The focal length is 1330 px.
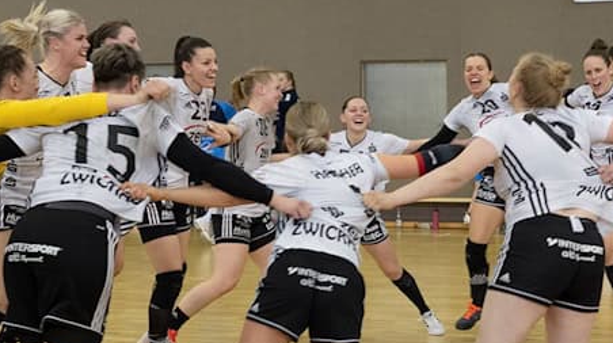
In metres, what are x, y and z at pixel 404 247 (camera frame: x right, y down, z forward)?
(1.05, 0.81, 14.20)

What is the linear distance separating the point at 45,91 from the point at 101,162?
183 centimetres

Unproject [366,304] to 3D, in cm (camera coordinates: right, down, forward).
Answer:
(45, 100, 995)

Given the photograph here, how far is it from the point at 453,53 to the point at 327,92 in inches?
67.6

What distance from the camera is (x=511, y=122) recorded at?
15.2 feet

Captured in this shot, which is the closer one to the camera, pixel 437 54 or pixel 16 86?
pixel 16 86

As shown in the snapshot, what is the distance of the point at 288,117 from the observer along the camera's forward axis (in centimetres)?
462

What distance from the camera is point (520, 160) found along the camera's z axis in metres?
4.57

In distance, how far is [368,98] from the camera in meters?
17.0

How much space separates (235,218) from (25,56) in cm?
233

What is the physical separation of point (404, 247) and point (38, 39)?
8.61m

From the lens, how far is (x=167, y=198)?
454cm

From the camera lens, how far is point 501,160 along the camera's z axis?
4656mm

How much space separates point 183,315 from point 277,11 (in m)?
10.1

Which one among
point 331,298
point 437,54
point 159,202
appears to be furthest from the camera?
point 437,54

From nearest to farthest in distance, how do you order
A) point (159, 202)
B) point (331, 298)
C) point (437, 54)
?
point (331, 298), point (159, 202), point (437, 54)

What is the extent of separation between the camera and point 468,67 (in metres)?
8.46

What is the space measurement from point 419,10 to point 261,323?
12395 millimetres

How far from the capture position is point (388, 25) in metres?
16.6

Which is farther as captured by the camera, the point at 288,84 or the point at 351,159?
the point at 288,84

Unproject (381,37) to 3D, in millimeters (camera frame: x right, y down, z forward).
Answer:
(947, -1687, 16673)

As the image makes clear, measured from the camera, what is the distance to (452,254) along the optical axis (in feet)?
44.2
